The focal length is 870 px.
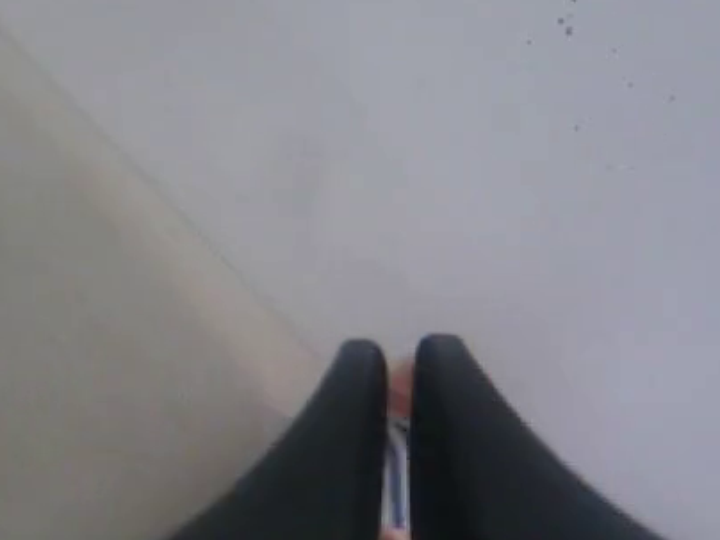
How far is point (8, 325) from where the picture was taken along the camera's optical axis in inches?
18.05

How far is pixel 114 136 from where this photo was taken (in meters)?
0.691

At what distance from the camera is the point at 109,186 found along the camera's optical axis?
0.641 metres

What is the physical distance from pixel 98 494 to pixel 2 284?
12.4 cm

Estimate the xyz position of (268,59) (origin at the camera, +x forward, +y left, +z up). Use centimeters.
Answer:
(65.0, 6.9, 15.7)

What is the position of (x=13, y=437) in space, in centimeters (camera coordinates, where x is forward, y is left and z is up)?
(41.5, 15.6, -7.5)

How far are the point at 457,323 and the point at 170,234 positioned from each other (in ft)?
0.766

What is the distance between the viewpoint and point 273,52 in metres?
0.647

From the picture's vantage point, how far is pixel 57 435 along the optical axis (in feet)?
1.439

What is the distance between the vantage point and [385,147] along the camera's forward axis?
66.2 centimetres

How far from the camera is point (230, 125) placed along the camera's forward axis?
674 millimetres

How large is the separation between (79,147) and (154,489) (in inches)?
11.05

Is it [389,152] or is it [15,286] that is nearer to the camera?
[15,286]

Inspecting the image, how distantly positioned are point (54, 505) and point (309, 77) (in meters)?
0.359

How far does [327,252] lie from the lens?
0.704 meters

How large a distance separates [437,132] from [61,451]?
34.3 cm

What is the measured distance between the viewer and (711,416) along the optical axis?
2.254 feet

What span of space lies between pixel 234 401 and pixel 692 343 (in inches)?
13.59

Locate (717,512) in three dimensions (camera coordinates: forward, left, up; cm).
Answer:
(72.1, -29.1, -19.6)

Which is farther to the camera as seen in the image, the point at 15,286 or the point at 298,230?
the point at 298,230
